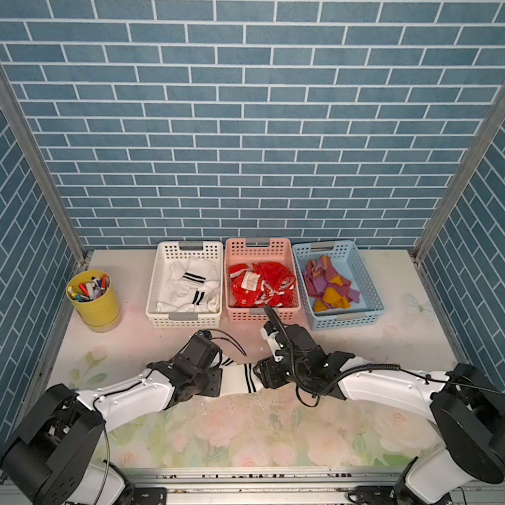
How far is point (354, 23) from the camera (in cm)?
75.2
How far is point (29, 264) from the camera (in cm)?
97.8
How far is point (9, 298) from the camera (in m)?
0.89
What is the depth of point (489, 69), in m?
0.83
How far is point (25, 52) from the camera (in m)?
0.79
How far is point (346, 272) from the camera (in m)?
1.19
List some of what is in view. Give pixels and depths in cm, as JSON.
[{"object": "purple striped sock front", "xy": [329, 290], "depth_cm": 104.5}, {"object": "yellow pen cup", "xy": [90, 291], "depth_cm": 96.4}, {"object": "blue plastic basket", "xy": [344, 256], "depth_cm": 119.7}]
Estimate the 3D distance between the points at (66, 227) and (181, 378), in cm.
75.5
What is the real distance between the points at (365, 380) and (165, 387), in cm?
33.5
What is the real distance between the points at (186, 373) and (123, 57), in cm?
71.2
